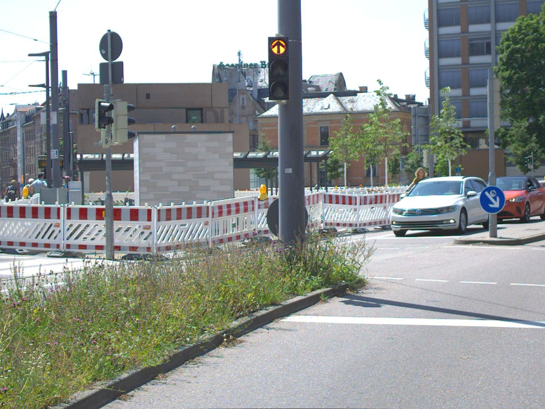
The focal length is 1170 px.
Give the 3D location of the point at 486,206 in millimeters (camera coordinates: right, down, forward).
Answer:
(5599, 50, 30447)

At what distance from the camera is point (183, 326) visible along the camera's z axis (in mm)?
9905

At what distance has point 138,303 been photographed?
33.0 feet

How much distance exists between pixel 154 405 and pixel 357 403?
137 cm

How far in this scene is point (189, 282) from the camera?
10784 mm

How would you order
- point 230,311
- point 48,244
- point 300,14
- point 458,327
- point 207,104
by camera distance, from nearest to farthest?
point 230,311, point 458,327, point 300,14, point 48,244, point 207,104

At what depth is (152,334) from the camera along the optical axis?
30.5 ft

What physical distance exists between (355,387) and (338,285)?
6.07m

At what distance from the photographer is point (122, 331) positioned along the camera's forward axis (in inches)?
359

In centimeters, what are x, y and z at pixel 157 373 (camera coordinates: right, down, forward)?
(-84, 121, 849)

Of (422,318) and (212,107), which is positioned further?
(212,107)

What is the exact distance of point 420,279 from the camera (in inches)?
668

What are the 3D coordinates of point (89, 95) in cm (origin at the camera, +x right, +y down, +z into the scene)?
(-1100, -653, 7032)

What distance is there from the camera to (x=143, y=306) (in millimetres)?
10106

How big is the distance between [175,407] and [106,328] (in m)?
1.08

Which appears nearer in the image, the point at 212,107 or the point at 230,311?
the point at 230,311

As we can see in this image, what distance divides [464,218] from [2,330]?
71.6 feet

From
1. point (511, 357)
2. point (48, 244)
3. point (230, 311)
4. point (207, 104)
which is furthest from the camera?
point (207, 104)

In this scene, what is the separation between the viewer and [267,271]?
1246 cm

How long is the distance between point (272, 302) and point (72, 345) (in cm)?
389

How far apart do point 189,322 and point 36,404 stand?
326cm

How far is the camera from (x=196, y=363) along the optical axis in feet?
31.0

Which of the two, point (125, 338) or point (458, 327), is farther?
point (458, 327)
